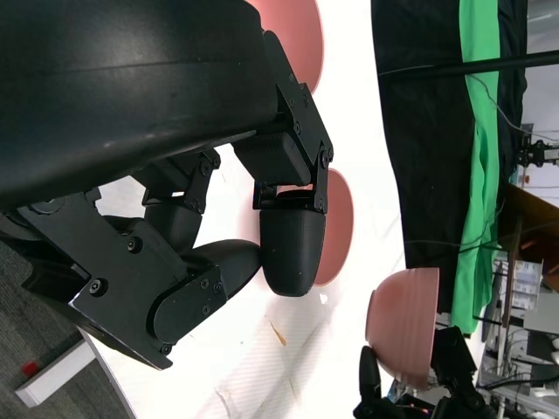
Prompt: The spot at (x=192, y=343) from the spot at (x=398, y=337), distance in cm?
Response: 17.3 cm.

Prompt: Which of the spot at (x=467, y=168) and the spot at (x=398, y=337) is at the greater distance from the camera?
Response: The spot at (x=467, y=168).

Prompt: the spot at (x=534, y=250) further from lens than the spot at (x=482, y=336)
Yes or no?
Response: No.

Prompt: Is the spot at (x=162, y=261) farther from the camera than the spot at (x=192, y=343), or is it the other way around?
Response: The spot at (x=192, y=343).

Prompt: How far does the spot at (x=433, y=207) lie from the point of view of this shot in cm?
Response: 92.6 cm.

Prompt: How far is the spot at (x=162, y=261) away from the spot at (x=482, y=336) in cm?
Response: 171.6 cm.

